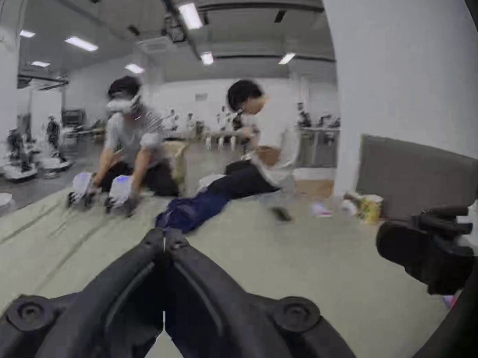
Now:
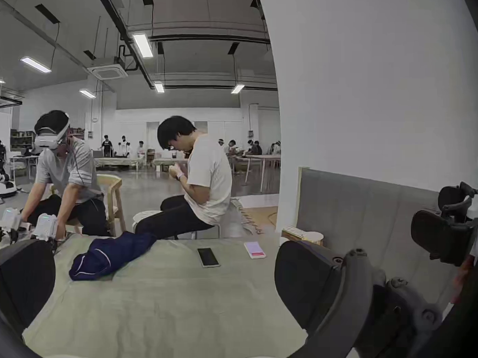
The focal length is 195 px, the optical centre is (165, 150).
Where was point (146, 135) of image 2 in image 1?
[195, 107]
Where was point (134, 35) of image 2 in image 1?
[179, 6]
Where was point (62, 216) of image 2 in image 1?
[136, 178]
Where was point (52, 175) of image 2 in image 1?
[122, 140]
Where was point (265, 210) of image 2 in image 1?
[316, 183]
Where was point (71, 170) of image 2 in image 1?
[143, 134]
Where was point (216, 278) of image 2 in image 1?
[292, 231]
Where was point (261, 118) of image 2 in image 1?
[311, 90]
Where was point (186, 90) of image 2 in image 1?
[235, 61]
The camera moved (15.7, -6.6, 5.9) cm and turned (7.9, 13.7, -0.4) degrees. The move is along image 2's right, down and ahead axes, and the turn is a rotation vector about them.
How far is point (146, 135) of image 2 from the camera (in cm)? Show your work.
Match in image 1: (195, 107)
Lens distortion: small
Without the rotation = (195, 107) rotated by (-7.9, -13.7, 0.4) degrees = (148, 135)
Disparity in x = 148 - 146 = 2 px, too small to triangulate
Depth by eye ≈ 878.5 cm
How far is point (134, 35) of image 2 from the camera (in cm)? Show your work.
Match in image 1: (179, 6)
Lens distortion: too large to triangulate
Depth by eye ≈ 379.1 cm
